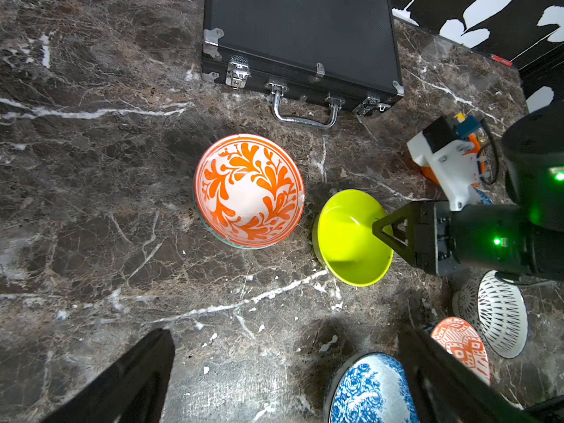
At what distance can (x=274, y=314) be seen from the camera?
0.292 meters

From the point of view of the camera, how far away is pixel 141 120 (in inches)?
11.15

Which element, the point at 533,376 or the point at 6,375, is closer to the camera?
the point at 6,375

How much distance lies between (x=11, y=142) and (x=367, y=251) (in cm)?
41.2

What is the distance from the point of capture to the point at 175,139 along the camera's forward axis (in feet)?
0.959

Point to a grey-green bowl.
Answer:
[232,244]

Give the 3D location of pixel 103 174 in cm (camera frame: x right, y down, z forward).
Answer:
(-19.4, -3.8, 26.0)

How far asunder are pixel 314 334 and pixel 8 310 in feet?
1.001

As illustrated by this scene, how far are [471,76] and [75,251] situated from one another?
794 millimetres

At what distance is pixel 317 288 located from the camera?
1.044 feet

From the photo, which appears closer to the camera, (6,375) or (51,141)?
(6,375)

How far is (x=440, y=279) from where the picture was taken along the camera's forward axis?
39.3cm

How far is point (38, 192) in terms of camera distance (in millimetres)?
239

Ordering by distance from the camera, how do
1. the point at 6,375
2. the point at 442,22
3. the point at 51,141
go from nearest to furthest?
the point at 6,375 → the point at 51,141 → the point at 442,22

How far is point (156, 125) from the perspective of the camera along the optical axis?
288 mm

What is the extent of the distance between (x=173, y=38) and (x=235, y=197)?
0.226 metres

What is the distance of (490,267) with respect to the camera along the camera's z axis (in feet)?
0.657

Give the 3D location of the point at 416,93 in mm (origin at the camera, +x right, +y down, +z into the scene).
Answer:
(268, -220, 463)
